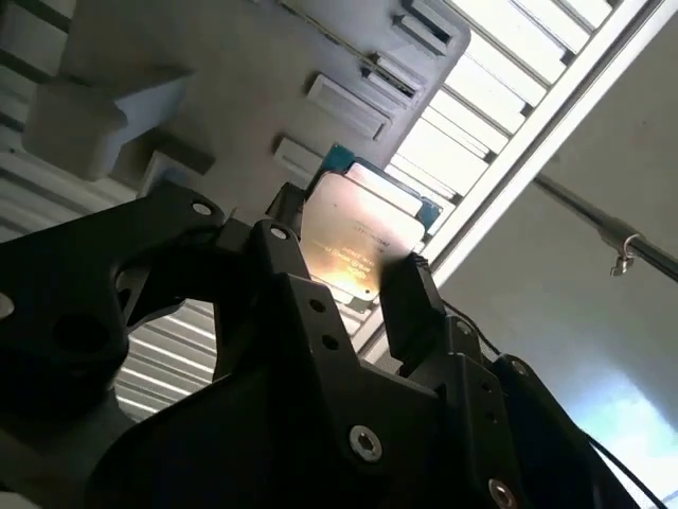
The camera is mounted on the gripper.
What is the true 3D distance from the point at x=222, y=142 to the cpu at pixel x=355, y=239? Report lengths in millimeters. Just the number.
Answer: 193
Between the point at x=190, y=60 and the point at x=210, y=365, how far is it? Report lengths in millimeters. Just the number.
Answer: 268
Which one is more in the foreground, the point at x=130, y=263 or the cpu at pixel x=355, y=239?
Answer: point at x=130, y=263
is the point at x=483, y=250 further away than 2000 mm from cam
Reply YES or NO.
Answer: NO
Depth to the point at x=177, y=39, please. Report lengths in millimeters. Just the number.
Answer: 261
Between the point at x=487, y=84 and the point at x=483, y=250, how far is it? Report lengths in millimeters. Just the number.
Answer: 1104
